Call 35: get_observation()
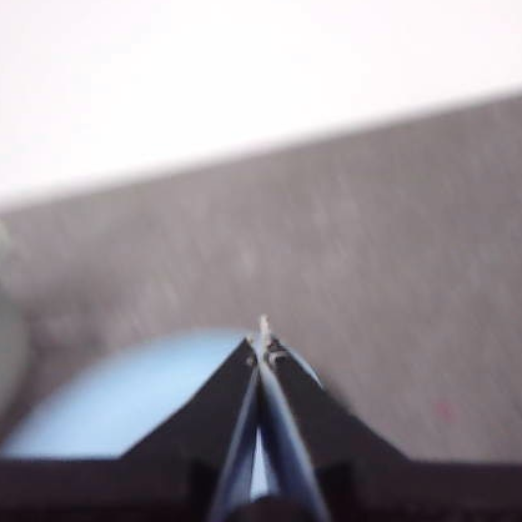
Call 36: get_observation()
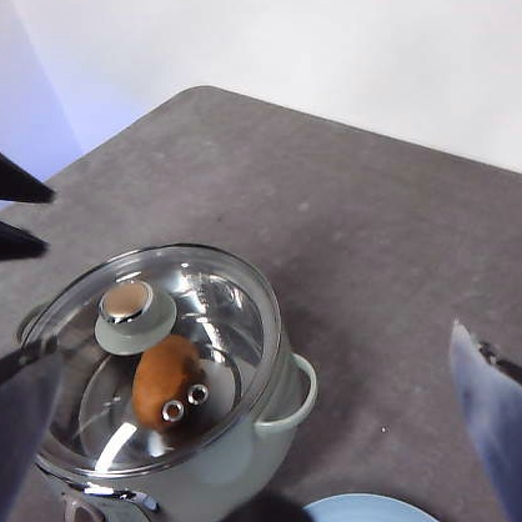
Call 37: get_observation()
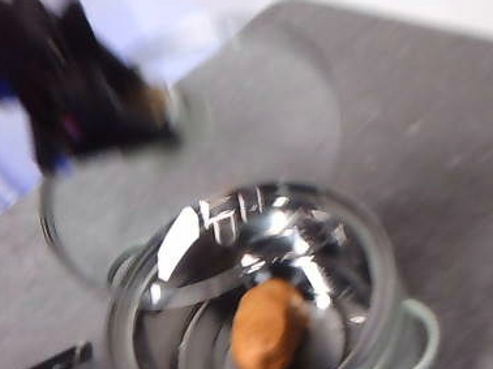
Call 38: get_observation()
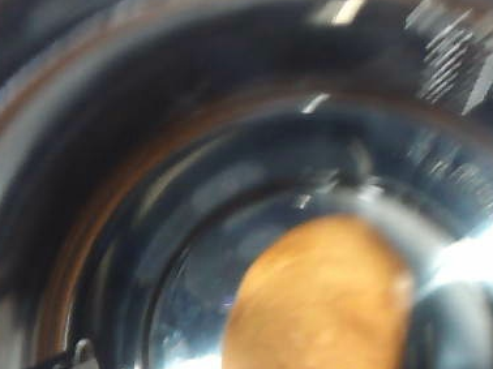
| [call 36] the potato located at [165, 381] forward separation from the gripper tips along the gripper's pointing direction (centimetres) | 30.6 |
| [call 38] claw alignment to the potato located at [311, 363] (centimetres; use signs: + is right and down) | [0.2, 1.6] |
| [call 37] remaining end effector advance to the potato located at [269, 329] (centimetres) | 30.2 |
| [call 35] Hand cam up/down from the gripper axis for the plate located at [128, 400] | down |
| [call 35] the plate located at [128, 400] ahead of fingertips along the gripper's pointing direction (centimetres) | 19.1 |
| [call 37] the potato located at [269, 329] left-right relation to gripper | left |
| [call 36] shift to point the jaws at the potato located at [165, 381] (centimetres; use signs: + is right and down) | [-8.4, 22.4] |
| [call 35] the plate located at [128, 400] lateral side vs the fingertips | left |
